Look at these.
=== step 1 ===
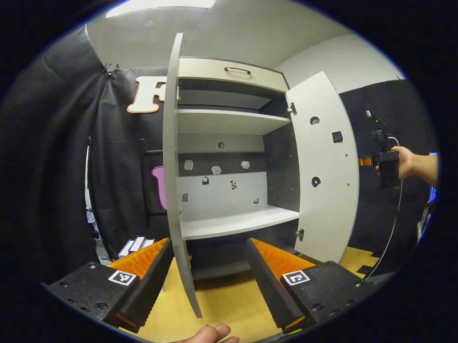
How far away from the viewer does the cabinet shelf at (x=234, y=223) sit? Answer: 0.537 meters
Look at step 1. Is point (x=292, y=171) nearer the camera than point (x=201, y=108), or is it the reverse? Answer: point (x=292, y=171)
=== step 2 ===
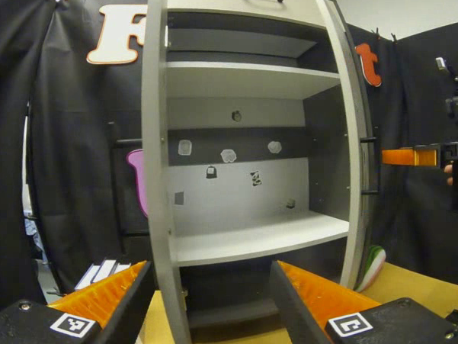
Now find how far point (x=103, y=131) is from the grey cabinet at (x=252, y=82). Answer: 0.485 meters
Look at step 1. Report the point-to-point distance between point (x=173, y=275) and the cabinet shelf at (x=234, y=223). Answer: 0.432 meters
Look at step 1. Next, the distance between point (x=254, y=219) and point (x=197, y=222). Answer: 0.225 meters
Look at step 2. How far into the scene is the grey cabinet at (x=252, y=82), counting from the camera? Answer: 0.599 meters
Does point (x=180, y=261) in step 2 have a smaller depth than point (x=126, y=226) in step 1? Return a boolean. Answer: true
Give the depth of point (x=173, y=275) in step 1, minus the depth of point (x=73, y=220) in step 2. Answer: -0.139 meters
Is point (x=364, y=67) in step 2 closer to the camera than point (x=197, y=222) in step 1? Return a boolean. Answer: false
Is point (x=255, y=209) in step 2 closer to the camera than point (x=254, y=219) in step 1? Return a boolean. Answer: false
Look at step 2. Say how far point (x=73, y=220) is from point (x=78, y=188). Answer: 0.124 meters
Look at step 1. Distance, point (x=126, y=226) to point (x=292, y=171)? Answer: 0.851 meters
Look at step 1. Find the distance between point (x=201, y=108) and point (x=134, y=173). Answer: 0.509 meters
